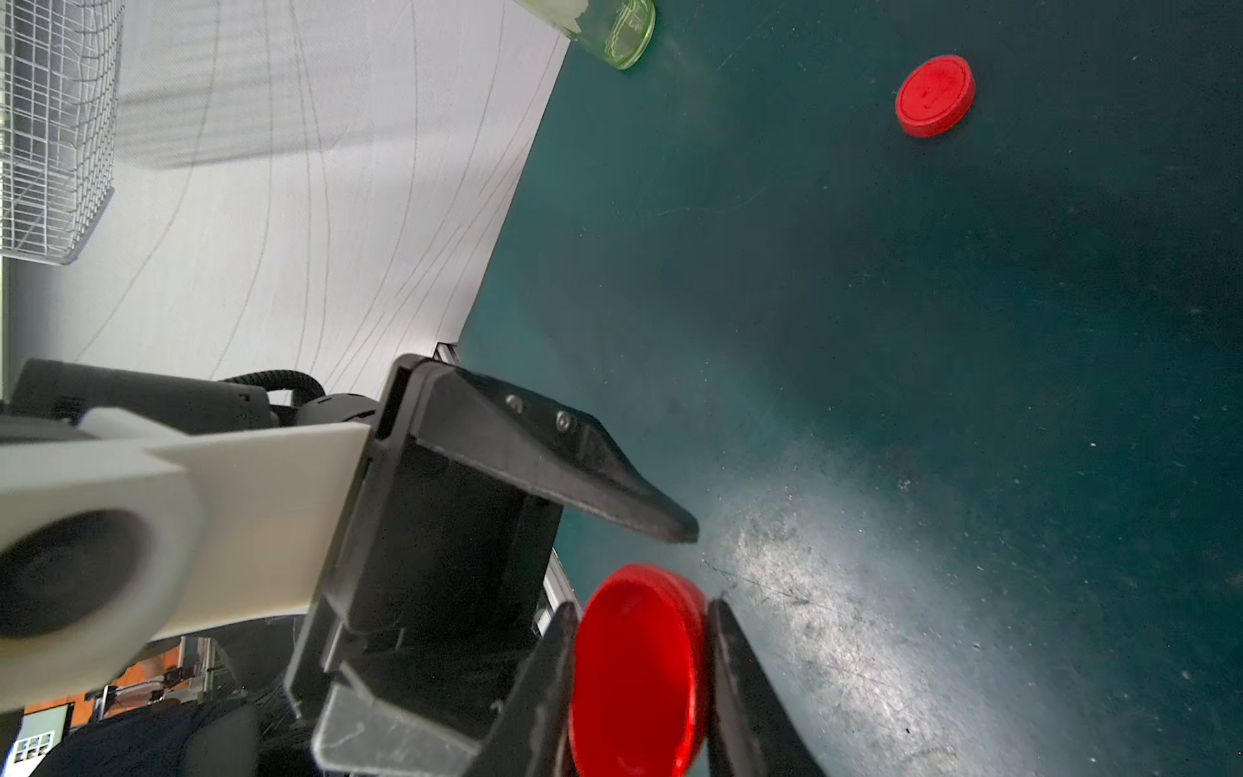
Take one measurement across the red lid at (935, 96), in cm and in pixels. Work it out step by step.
True size ≈ 3.7 cm
Opposite edges: (919, 66), (952, 127)
Apparent size = sqrt((952 - 919)^2 + (127 - 66)^2) = 69 px
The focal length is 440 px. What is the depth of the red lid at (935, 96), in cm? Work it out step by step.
Depth = focal length * true size / apparent size = 440 * 3.7 / 69 = 23.6 cm
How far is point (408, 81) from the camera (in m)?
0.45
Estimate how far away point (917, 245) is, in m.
0.23
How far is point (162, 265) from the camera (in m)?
0.43
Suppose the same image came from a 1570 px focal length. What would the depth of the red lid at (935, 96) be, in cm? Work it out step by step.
Depth = focal length * true size / apparent size = 1570 * 3.7 / 69 = 84.2 cm
